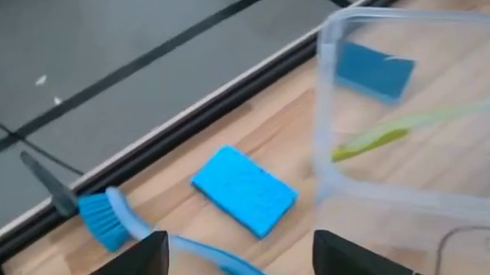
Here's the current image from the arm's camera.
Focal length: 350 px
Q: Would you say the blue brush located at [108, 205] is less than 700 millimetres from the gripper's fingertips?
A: yes
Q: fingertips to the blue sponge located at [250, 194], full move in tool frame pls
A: 30 millimetres to the right; 79 millimetres down; 256 millimetres forward
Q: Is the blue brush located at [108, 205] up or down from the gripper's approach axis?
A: down
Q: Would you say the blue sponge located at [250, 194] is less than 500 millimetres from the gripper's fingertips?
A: yes
